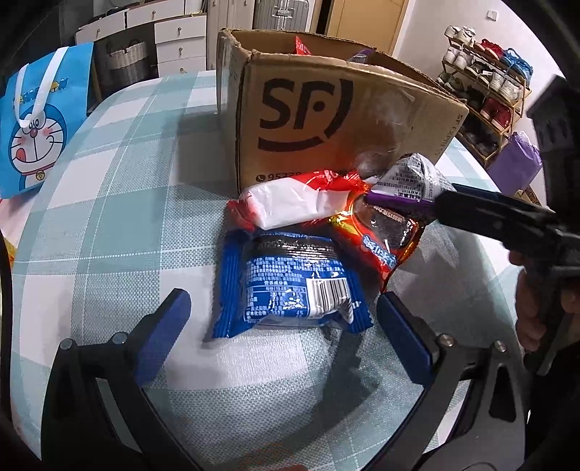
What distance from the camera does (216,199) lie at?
0.17m

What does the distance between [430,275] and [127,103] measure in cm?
47.0

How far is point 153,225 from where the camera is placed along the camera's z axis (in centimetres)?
14.7

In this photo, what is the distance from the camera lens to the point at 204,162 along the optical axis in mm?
191

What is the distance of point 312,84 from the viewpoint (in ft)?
0.33

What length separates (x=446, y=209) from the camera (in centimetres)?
10.7

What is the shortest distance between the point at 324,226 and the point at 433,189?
0.276 feet

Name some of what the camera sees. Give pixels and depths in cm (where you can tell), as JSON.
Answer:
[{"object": "silver-and-purple bag", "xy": [413, 178], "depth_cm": 13.4}, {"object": "orange cookie packet", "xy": [384, 239], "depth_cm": 13.4}, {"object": "blue packet", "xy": [290, 286], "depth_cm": 11.0}, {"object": "red-and-white packet", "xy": [297, 203], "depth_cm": 12.2}, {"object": "shoe rack", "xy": [489, 94]}, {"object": "SF cardboard box", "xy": [326, 120], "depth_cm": 12.5}]

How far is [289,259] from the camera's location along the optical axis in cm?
11.9

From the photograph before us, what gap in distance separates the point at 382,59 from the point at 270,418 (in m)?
0.37

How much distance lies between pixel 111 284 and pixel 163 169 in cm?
11.3

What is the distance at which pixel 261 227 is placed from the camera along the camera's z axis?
11.8cm

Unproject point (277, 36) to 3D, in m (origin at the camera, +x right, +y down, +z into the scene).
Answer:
(-0.007, -0.211, 0.180)

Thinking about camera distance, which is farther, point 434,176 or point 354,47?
point 354,47

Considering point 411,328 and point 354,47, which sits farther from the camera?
point 354,47

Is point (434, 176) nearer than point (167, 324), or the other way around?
point (167, 324)

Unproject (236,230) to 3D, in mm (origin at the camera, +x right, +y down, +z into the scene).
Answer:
(-31, 2, 143)

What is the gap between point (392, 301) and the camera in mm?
96
